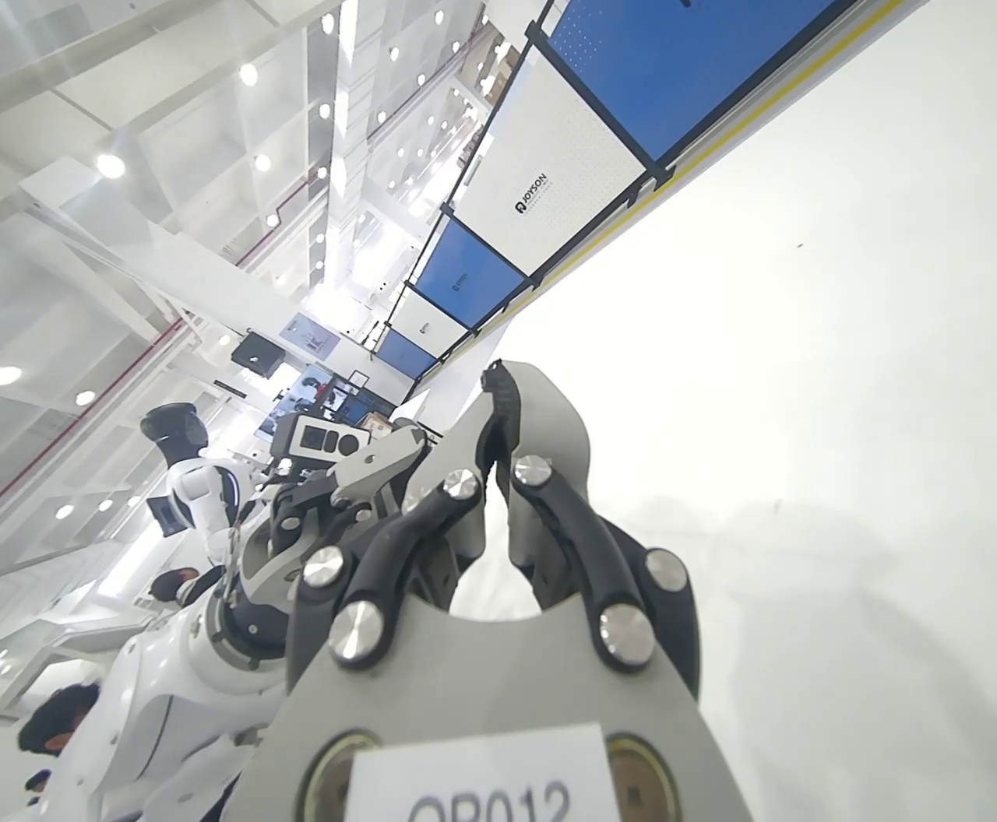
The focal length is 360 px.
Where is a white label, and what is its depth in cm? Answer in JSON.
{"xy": [551, 774], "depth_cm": 4.4}
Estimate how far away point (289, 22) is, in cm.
349.9
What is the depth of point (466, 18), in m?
5.255
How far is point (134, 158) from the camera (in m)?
3.286
